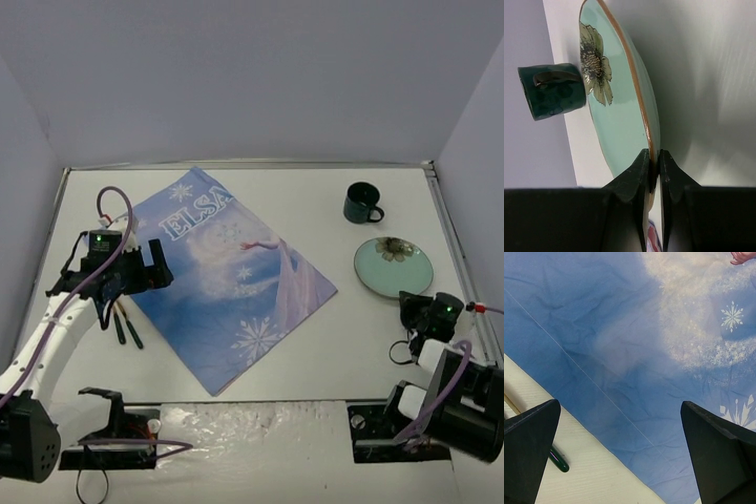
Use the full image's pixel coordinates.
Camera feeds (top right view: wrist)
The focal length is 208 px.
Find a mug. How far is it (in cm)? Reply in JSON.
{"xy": [551, 89], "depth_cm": 31.4}
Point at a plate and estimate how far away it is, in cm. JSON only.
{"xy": [620, 105], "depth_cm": 20.7}
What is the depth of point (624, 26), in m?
0.198
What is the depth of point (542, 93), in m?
0.308
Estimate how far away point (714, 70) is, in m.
0.126
